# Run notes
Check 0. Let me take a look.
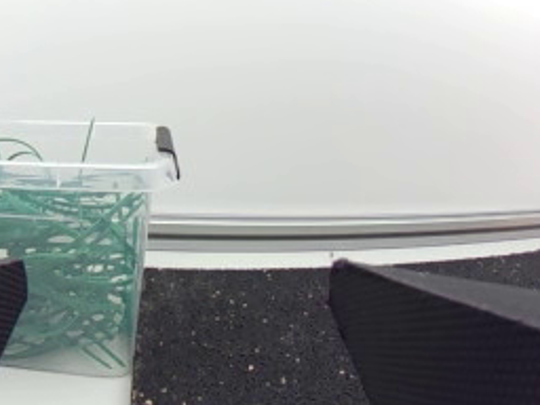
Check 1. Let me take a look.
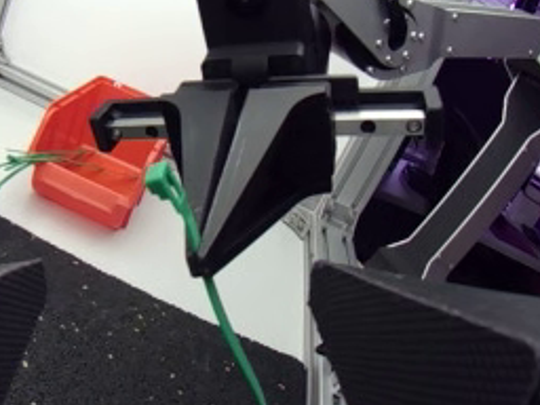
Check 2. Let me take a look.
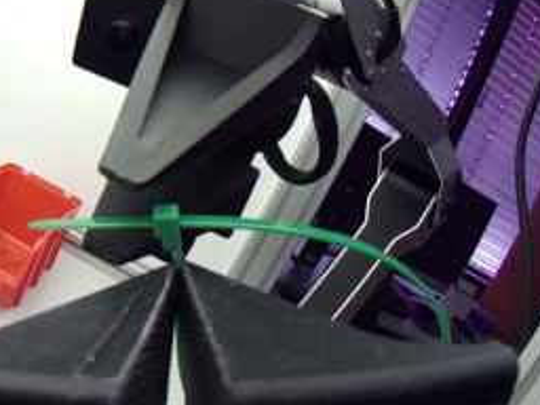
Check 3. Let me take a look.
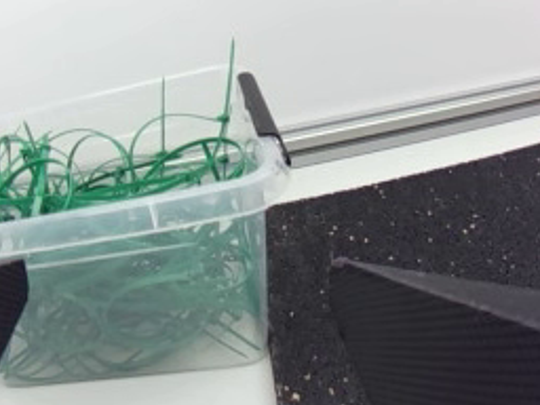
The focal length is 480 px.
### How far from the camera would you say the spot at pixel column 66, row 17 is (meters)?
0.474

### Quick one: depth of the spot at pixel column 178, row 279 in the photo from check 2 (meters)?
0.098

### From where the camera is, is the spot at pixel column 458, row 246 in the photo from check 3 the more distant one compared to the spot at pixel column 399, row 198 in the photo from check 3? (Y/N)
N

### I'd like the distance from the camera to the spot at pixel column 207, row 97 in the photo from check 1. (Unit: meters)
0.192

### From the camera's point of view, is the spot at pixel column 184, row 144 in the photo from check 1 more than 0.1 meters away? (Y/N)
Y

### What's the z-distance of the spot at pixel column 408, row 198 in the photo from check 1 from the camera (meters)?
1.382

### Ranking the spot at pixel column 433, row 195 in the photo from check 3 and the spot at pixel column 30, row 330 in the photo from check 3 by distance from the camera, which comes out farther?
spot at pixel column 433, row 195 in the photo from check 3

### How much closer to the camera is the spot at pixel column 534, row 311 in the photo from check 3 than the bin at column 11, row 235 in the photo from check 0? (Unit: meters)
0.218

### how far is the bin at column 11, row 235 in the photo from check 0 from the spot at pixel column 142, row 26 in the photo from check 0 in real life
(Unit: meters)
0.370

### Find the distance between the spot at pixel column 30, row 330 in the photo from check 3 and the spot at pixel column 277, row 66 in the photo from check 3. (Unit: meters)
0.398

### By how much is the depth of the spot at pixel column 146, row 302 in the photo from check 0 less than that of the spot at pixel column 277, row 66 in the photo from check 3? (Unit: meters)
0.107

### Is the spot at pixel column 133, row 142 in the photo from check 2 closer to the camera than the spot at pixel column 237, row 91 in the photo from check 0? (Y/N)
Y

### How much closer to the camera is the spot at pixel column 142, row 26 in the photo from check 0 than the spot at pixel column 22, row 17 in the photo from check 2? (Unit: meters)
0.190

